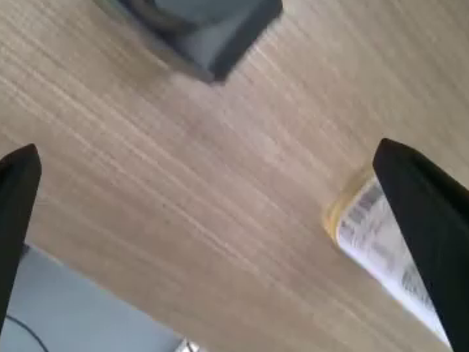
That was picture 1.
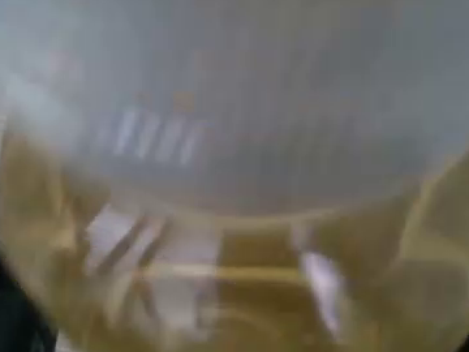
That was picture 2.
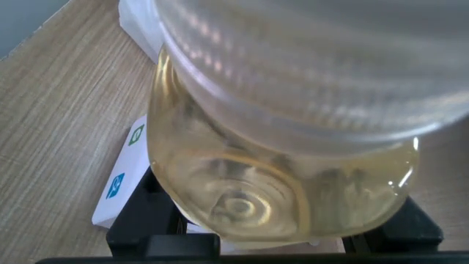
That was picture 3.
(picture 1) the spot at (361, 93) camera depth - 247 mm
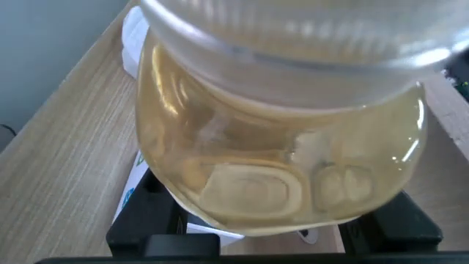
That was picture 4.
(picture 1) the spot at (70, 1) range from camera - 192 mm
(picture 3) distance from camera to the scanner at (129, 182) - 149 mm
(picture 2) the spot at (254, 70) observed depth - 213 mm
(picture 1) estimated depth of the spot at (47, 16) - 191 mm
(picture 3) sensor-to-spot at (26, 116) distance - 161 mm
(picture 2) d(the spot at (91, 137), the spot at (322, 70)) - 117 mm
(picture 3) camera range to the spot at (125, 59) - 240 mm
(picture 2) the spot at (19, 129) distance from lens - 200 mm
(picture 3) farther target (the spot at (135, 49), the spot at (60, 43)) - the spot at (135, 49)
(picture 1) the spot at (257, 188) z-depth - 244 mm
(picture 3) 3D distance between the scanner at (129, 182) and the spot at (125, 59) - 144 mm
